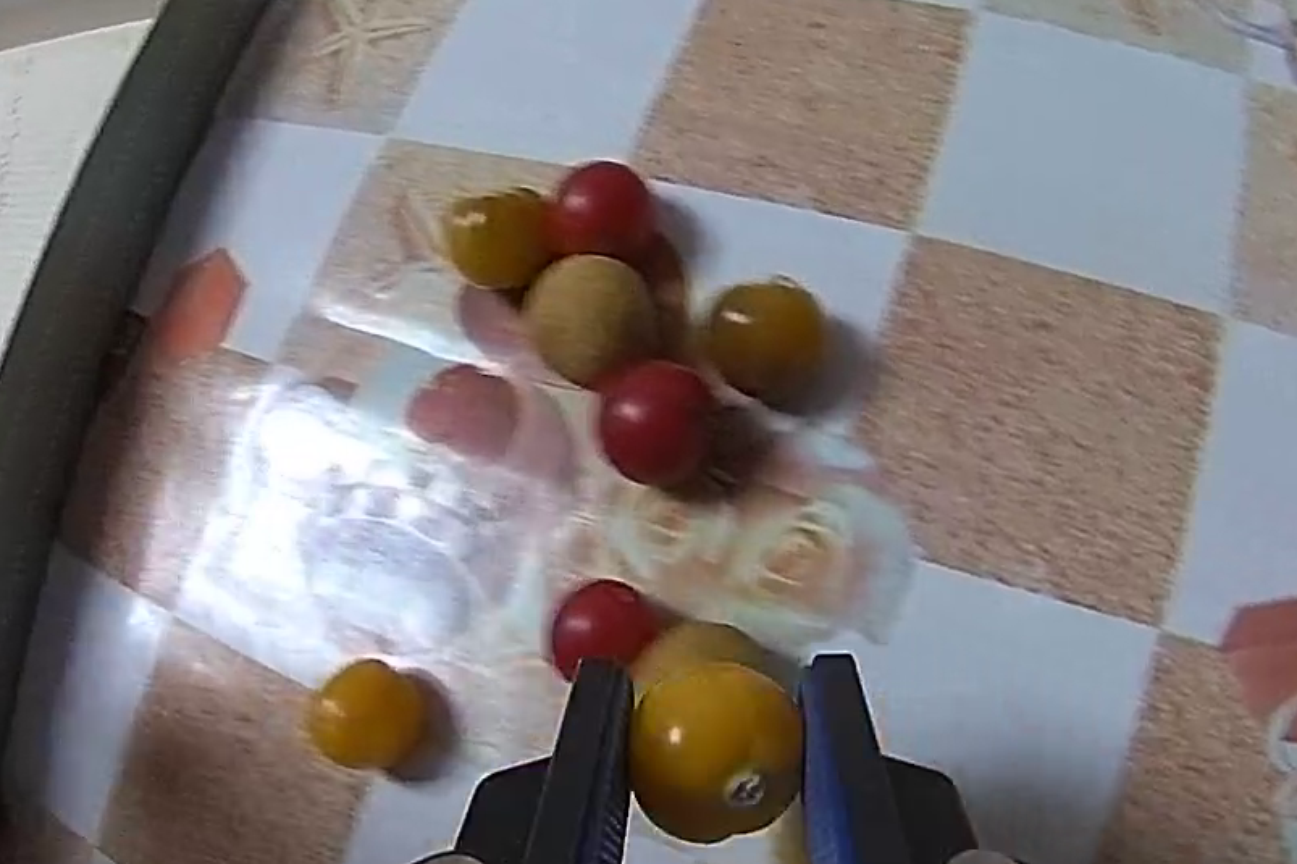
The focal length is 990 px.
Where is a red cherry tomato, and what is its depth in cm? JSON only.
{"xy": [603, 209], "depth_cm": 19.0}
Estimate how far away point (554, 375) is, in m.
0.201
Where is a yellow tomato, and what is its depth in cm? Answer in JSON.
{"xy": [719, 733], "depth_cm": 10.5}
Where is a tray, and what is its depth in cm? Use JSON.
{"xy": [28, 121], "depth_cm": 27.2}
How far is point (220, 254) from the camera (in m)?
0.233
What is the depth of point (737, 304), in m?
0.177
